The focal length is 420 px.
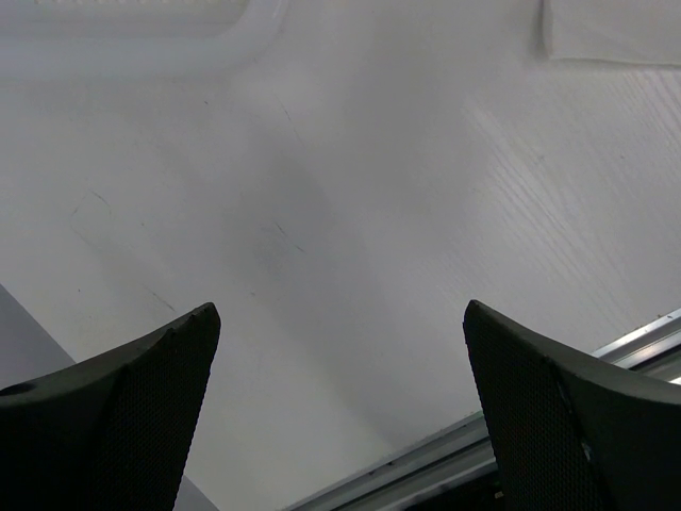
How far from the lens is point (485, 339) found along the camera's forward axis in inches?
4.91

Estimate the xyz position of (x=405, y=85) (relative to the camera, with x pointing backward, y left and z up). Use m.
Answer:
(-0.244, -0.037, 0.100)

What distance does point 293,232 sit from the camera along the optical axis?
0.958 feet

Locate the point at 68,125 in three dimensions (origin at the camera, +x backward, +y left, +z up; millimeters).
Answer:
(-302, 201, 95)

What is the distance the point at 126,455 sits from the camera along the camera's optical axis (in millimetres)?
86

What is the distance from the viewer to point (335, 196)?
276 mm

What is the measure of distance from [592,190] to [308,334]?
0.698ft

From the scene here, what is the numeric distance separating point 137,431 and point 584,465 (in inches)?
3.56

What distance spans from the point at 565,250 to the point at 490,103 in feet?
0.332

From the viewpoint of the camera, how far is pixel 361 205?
27.5 cm

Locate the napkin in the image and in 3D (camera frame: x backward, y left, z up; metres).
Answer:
(612, 33), at (-0.212, -0.138, 0.113)

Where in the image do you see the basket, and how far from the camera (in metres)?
(138,33), 0.266 metres

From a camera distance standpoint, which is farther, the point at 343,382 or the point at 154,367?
the point at 343,382

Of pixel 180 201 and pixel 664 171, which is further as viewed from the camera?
pixel 180 201

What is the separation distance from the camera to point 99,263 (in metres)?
0.339

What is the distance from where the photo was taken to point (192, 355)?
122 millimetres

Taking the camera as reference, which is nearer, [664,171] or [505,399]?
[505,399]

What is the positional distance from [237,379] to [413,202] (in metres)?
0.208

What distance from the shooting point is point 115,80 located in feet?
0.929
